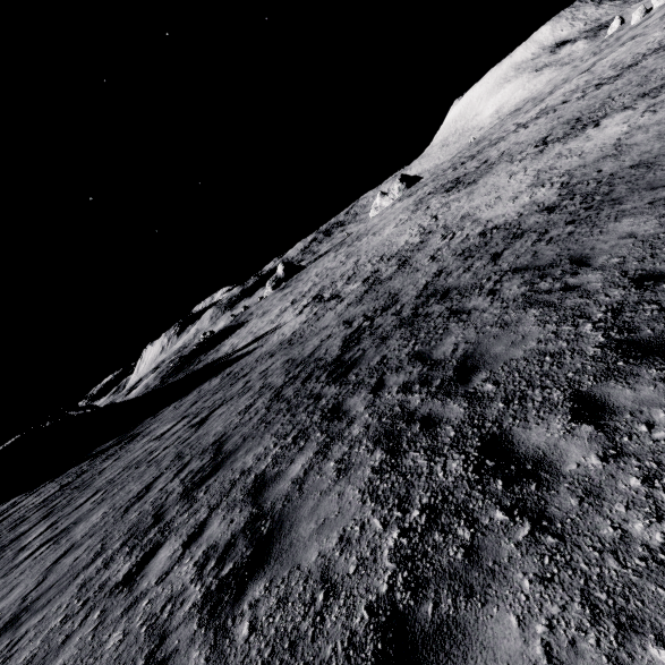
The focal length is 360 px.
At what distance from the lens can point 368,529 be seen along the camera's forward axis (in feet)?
12.6

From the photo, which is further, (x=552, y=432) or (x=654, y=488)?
(x=552, y=432)

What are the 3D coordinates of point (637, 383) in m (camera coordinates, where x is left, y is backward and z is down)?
(-3.18, -3.72, 0.54)

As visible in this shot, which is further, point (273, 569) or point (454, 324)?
point (454, 324)

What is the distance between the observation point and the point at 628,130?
1651 centimetres

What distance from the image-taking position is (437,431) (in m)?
4.86

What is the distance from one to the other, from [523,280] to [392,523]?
23.3 feet

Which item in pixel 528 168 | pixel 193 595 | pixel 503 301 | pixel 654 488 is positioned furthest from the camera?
pixel 528 168

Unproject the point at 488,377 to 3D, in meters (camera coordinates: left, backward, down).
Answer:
(-2.37, -5.43, 0.70)

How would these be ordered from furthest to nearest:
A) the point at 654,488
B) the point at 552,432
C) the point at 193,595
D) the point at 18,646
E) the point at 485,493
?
the point at 18,646 → the point at 193,595 → the point at 552,432 → the point at 485,493 → the point at 654,488

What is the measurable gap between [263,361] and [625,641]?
18.3 m

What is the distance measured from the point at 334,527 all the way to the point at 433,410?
2.23 metres

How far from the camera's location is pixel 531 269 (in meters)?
9.05

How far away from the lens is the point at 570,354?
4.86 meters

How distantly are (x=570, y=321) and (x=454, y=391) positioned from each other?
216 cm

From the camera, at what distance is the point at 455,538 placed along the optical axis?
10.4 ft

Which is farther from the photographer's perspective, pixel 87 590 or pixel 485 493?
pixel 87 590

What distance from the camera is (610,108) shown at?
2356 cm

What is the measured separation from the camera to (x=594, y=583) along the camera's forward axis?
2.31 metres

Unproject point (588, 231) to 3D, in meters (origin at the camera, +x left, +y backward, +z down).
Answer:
(-6.53, -9.22, -2.55)

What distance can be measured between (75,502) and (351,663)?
45.0 feet

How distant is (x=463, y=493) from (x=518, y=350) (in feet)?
9.77

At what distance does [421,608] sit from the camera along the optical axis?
9.06 ft
